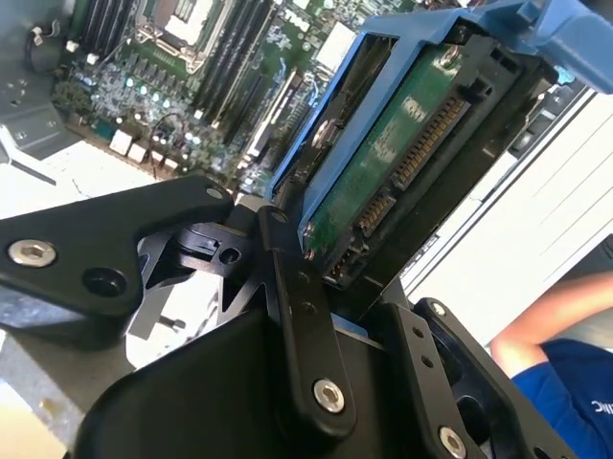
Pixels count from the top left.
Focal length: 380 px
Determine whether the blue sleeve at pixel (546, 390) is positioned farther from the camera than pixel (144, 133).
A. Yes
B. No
A.

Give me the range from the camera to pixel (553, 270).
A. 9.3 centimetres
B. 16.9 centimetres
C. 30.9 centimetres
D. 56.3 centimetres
D.

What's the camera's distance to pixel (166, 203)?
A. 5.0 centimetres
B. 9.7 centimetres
B.

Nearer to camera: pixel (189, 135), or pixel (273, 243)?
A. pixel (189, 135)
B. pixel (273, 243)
B.

